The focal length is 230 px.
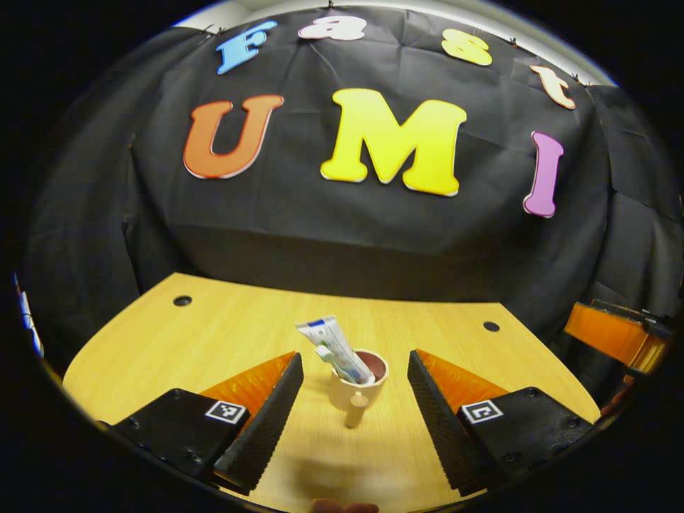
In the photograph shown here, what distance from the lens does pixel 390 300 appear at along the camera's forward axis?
603 mm

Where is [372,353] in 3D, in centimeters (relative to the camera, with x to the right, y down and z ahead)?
(4.0, 15.0, 28.1)

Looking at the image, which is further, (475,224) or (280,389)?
(475,224)

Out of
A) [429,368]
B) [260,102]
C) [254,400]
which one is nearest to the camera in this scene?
[254,400]

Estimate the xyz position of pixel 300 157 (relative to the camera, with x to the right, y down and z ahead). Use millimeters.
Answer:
(-103, -266, 492)

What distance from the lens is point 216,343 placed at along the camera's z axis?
357 millimetres

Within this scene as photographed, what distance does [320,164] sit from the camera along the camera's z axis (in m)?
0.497

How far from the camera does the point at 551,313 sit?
23.45 inches

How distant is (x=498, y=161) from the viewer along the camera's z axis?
1.532 feet

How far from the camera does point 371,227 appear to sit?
20.82 inches

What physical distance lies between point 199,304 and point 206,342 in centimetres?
14.4

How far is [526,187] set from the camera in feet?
1.491

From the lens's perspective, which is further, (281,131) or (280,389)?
(281,131)

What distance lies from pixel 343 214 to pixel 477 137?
0.437m

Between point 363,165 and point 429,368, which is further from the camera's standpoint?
point 363,165

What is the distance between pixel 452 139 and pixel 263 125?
48.0cm

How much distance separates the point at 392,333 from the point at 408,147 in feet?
1.607

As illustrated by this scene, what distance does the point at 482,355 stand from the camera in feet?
1.262

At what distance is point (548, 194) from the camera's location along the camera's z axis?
0.446m

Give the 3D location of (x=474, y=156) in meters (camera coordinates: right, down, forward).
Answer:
(0.338, -0.303, 0.470)

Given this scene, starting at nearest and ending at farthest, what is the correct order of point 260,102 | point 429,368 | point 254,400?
1. point 254,400
2. point 429,368
3. point 260,102

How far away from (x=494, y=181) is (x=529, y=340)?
512mm

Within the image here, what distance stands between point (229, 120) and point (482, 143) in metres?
0.686
